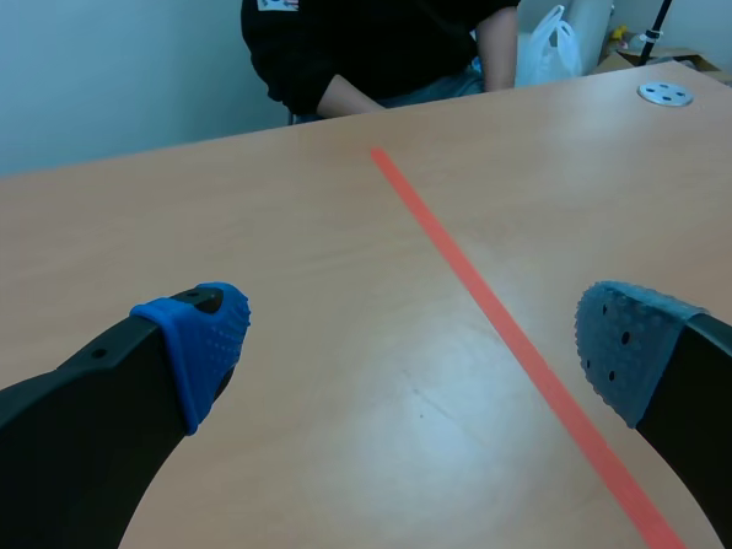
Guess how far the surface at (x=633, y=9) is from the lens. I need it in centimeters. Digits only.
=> 227.1
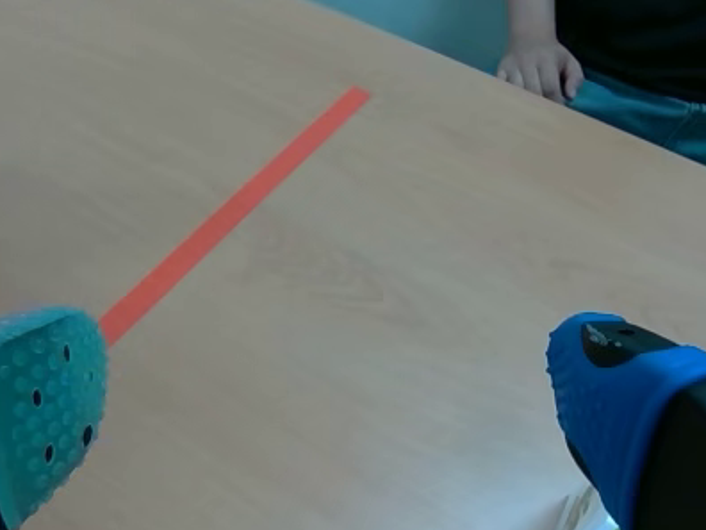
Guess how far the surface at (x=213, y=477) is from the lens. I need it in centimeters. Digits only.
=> 38.1
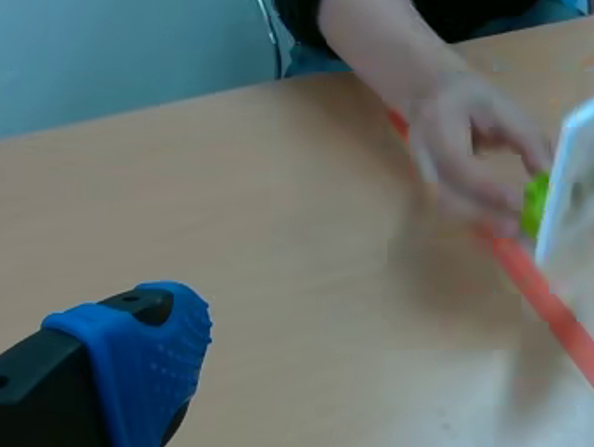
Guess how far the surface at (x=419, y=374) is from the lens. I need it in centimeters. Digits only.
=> 38.5
